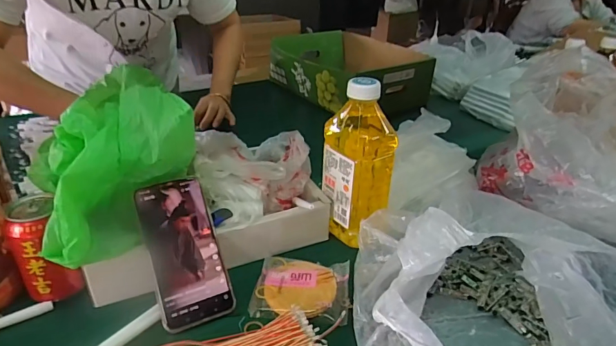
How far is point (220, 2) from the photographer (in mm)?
984

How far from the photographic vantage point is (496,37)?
3.949ft

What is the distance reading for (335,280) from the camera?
49.6 centimetres

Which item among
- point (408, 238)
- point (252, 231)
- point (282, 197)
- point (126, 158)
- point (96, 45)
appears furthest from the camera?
point (96, 45)

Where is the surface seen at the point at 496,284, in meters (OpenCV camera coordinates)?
(0.230, 0.136, 0.496)

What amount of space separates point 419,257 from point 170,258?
10.50 inches

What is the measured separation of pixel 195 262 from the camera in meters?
0.458

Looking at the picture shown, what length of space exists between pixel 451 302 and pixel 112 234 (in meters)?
0.395

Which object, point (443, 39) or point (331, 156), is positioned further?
point (443, 39)

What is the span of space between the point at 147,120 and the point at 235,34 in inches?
27.90

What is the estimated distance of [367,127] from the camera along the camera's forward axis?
507 millimetres

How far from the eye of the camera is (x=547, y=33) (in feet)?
7.281

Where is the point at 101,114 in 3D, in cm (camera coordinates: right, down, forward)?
(-20.6, -5.9, 40.7)

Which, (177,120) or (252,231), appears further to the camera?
(252,231)

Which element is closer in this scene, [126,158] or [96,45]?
[126,158]

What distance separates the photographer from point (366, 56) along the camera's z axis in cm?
128.1

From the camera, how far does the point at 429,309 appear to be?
0.472 m

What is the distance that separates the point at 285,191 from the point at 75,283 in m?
0.281

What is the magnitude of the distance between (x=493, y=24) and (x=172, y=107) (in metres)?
2.608

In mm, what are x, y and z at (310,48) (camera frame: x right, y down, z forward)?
(8, -393, 1285)

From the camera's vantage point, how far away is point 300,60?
1.043m

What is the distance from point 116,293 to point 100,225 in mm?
91

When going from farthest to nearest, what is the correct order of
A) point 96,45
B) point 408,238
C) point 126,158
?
1. point 96,45
2. point 408,238
3. point 126,158
